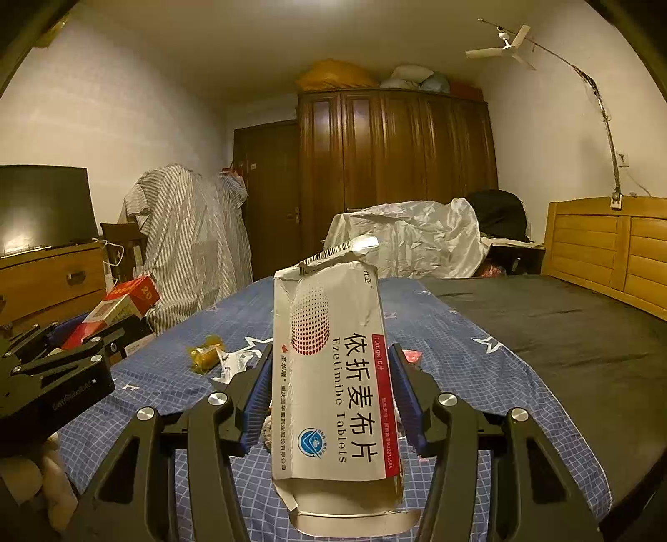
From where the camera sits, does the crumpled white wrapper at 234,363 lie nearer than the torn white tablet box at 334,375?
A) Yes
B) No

B

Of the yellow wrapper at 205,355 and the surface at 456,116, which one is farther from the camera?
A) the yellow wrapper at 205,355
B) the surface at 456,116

B

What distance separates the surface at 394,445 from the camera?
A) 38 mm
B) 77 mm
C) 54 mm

B

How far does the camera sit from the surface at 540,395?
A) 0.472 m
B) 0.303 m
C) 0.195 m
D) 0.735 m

B

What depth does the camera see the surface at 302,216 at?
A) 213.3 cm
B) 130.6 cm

A

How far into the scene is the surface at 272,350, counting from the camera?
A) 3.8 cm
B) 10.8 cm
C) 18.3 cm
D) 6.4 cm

B

